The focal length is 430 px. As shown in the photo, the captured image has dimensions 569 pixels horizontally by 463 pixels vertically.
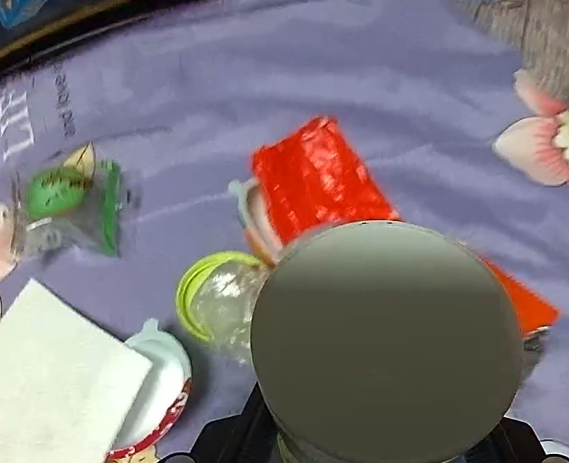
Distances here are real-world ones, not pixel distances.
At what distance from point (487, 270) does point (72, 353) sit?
8.52 inches

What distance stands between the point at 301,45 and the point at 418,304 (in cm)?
36.5

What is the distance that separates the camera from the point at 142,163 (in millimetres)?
306

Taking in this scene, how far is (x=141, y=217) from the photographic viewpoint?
11.21 inches

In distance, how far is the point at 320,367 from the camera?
72mm

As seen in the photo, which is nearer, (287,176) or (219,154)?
(287,176)

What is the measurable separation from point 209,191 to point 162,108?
108 mm

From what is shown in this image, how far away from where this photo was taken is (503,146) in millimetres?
306

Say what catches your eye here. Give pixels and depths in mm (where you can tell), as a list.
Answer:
- green wrapper [70,203]: 251 mm
- pale cylindrical container [384,342]: 73 mm
- red wrapper [321,175]: 252 mm
- green ring [216,293]
- white cup [161,384]: 190 mm
- purple flowered bedsheet [209,63]: 378 mm

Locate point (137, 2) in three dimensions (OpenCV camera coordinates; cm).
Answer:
(-24.6, -36.2, 58.4)

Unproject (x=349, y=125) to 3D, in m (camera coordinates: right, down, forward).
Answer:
(0.049, -0.084, 0.327)

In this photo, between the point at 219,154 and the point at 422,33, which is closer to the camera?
the point at 219,154

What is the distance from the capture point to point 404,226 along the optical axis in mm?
87

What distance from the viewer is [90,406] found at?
0.19 meters

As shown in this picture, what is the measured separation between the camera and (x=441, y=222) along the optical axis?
0.873 feet

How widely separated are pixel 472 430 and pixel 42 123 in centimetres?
41.7

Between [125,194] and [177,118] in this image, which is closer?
[125,194]

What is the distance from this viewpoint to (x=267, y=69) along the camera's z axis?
0.37 metres
